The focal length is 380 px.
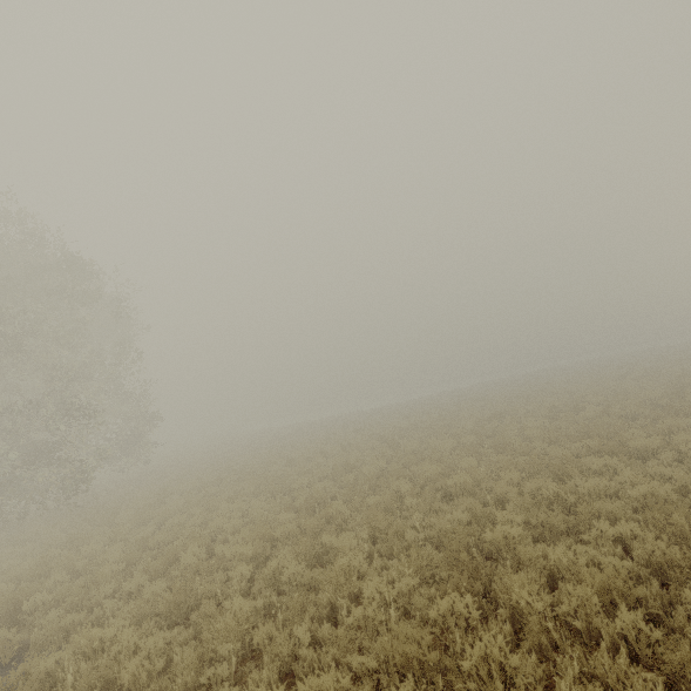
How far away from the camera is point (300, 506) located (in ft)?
36.9

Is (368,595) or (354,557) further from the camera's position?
(354,557)

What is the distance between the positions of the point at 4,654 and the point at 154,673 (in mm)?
4458

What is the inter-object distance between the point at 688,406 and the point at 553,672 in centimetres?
1275

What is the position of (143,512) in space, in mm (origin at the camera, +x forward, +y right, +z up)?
(15785, -8509, -7045)

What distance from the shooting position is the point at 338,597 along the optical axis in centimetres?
604

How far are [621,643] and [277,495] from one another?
11.4 m

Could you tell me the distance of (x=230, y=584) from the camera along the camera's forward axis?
7.91 m

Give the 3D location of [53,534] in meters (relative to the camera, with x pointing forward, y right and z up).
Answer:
(15.33, -12.00, -7.78)

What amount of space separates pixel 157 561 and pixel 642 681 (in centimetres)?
980

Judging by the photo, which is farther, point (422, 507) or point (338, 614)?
point (422, 507)

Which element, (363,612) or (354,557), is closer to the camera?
(363,612)

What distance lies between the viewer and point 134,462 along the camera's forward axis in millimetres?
27216

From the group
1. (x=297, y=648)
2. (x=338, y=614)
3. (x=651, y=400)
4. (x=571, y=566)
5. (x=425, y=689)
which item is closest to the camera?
(x=425, y=689)

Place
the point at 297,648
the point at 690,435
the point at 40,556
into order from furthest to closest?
1. the point at 40,556
2. the point at 690,435
3. the point at 297,648

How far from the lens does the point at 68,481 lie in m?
18.2

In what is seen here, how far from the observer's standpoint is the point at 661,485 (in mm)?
7840

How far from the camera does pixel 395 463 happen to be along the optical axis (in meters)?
13.9

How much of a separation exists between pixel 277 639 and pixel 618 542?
5.52m

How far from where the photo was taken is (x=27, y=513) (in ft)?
60.1

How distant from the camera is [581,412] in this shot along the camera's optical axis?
16557 millimetres
